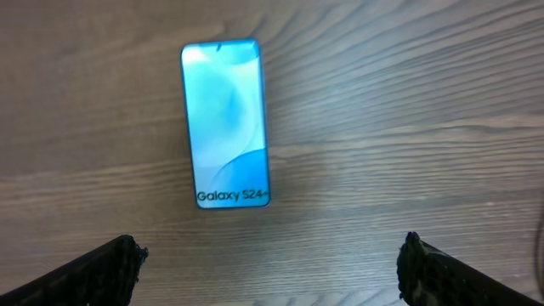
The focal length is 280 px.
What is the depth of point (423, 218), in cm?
27.1
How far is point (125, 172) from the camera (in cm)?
28.1
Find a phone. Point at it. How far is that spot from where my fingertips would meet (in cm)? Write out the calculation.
Where the fingertips would meet: at (269, 251), depth ~ 9.5 cm
Phone: at (225, 123), depth ~ 25.9 cm
Forward = object depth - fingertip depth = 25.9 - 9.5 = 16.4 cm
Right of the fingertips ~ -4.3 cm
Down from the fingertips ~ -6.2 cm
Distance = sqrt(forward**2 + right**2 + down**2) = sqrt(16.4**2 + (-4.3)**2 + (-6.2)**2) = 18.1 cm
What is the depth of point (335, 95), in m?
0.26
